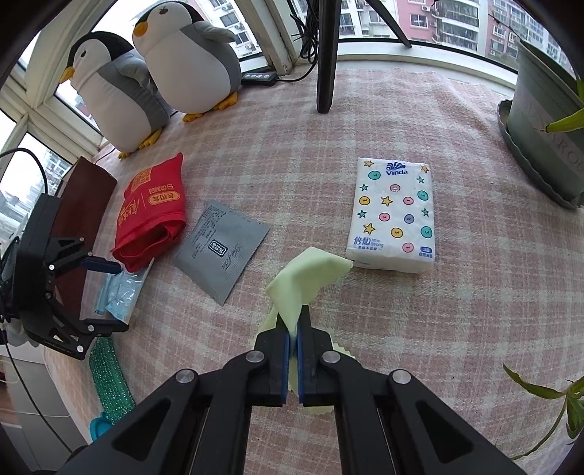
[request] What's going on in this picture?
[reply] A black gripper is holding up a pale yellow-green cloth over a checked fabric surface by the windows, with packets, a red pouch, plush penguins and a potted plant around it and another robot arm at the left.
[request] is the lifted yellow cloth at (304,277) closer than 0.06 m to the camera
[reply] Nope.
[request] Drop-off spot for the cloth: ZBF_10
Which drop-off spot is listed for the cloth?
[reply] The drop-off spot listed for the cloth is ZBF_10.
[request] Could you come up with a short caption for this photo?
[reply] A robot gripper lifts a pale cloth above a checked tablecloth while two plush penguins sit nearby.
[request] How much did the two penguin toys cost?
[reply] The photo doesn't show what the penguin toys cost, so I can't tell.
